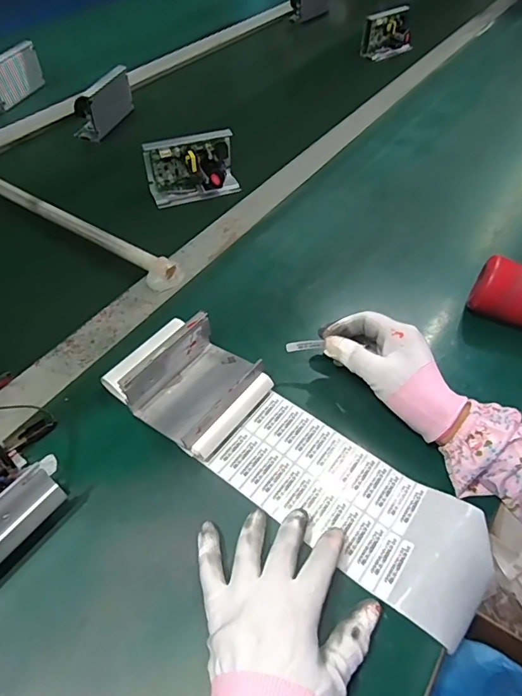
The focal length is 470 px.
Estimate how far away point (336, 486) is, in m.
0.388
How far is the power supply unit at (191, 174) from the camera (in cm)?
68.5
